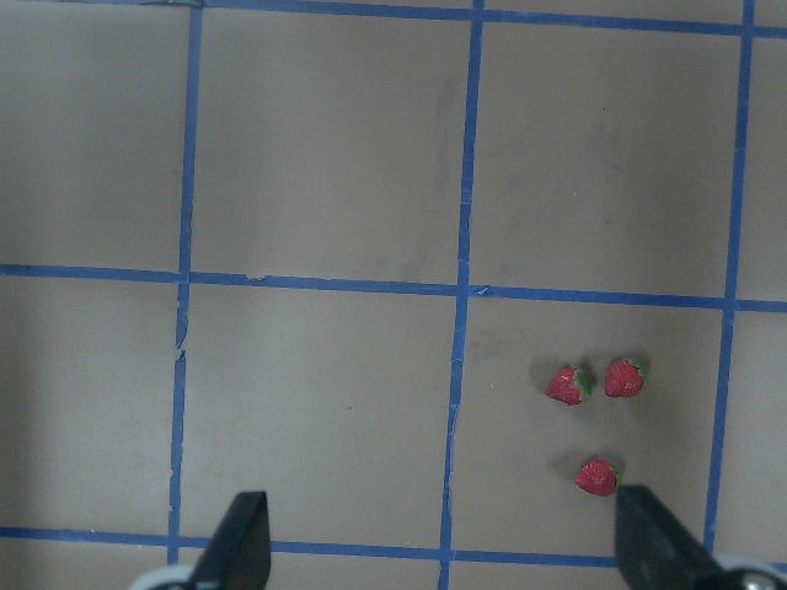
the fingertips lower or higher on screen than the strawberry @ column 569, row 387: lower
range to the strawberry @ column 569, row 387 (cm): 47.2
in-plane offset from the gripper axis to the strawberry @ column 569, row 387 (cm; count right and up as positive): [12.9, -5.0]
